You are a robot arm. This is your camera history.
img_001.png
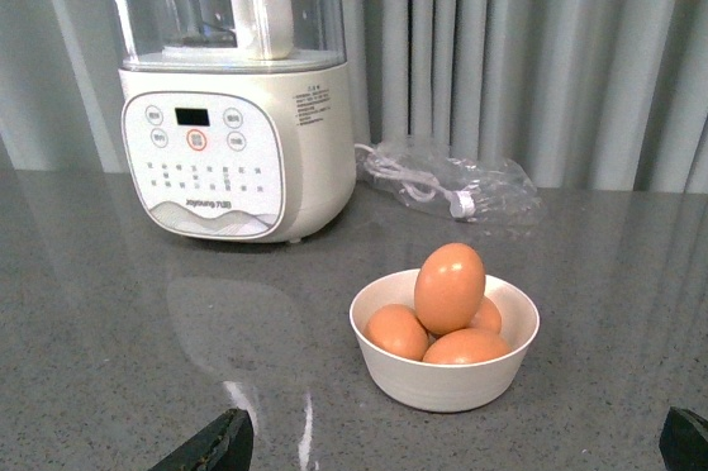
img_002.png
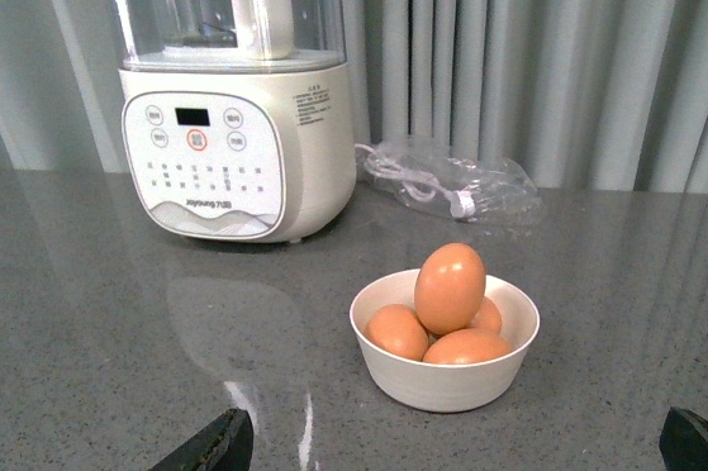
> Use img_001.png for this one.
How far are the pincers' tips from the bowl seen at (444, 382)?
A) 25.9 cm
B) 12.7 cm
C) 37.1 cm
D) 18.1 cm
D) 18.1 cm
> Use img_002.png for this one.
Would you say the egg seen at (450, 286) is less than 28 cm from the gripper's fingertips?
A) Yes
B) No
A) Yes
